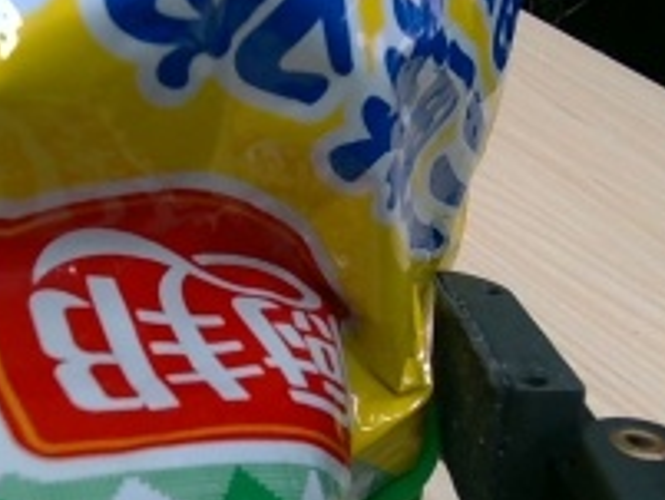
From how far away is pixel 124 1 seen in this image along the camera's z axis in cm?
6.2

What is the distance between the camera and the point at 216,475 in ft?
0.199

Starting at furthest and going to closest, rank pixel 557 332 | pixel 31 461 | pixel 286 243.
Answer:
pixel 557 332 > pixel 286 243 > pixel 31 461

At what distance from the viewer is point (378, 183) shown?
83mm

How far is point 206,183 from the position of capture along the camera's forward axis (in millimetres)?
77

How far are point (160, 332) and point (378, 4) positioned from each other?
0.041 metres

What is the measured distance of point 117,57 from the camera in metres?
0.064

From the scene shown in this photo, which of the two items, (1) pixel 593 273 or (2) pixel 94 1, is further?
(1) pixel 593 273

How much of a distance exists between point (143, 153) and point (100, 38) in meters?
0.012

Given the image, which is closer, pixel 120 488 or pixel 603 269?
pixel 120 488

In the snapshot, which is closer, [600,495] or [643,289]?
[600,495]

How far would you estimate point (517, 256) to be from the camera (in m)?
0.333

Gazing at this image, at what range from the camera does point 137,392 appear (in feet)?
0.206

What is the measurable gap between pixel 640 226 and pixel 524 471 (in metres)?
0.327

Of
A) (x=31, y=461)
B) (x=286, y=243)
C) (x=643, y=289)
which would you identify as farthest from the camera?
(x=643, y=289)

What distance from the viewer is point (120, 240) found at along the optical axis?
7.3cm

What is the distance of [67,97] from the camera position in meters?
0.063

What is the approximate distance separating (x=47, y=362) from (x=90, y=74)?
2.6 centimetres

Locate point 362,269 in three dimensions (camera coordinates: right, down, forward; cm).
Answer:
(0.4, 0.3, 8.9)

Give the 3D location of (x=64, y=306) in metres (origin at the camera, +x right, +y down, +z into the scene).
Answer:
(-0.025, 0.005, 0.066)

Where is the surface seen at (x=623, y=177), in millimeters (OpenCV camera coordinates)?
(163, -40, 413)

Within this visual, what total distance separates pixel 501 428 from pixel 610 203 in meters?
0.335
